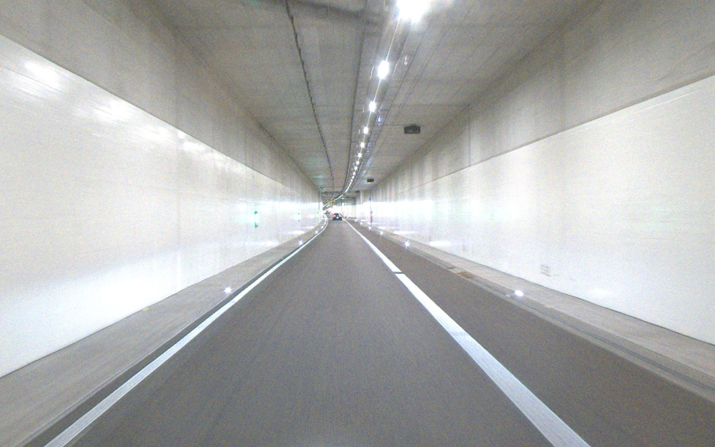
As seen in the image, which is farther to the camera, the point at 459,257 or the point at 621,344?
the point at 459,257

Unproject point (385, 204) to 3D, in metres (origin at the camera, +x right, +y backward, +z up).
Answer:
(2.76, -69.40, 1.79)

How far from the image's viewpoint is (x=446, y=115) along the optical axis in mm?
25910

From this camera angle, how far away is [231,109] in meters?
20.4

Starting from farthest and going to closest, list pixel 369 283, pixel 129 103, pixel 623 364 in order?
pixel 369 283 → pixel 129 103 → pixel 623 364

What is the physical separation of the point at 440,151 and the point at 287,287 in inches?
682

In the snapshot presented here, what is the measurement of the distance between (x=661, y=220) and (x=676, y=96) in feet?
5.27

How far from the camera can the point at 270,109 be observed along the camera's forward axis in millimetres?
23590

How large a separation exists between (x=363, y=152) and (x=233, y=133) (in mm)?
20383

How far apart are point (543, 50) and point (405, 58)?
9.74 feet

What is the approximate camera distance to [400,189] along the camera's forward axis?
171 feet

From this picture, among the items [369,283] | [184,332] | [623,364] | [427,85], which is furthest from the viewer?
[427,85]

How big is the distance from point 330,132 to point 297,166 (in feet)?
65.1

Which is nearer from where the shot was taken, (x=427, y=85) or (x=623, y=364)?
(x=623, y=364)

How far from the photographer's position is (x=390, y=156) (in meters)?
43.6

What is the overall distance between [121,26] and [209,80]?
702cm

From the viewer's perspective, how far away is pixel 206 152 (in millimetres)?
16333

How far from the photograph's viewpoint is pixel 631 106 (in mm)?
10599

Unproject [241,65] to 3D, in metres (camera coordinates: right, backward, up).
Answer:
(-2.77, -16.69, 3.60)

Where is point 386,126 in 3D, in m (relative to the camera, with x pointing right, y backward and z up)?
(1.18, -28.61, 3.77)

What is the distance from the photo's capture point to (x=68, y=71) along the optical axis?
314 inches

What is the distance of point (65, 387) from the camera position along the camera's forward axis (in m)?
6.06

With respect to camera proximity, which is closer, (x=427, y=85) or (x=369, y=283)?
(x=369, y=283)
